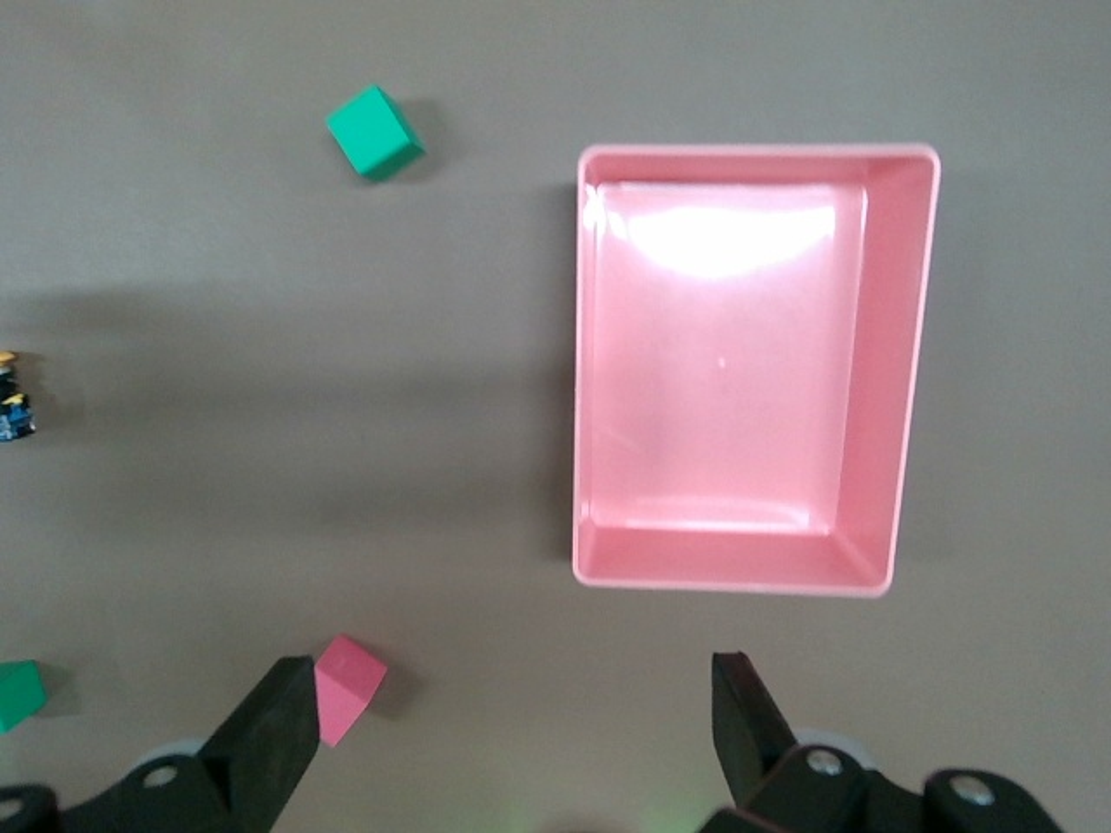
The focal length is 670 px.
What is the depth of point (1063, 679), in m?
0.616
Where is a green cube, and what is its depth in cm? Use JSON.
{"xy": [372, 131], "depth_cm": 51.1}
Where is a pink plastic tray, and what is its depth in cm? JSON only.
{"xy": [754, 276], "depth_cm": 55.9}
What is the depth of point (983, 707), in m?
0.629
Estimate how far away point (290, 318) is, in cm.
59.9
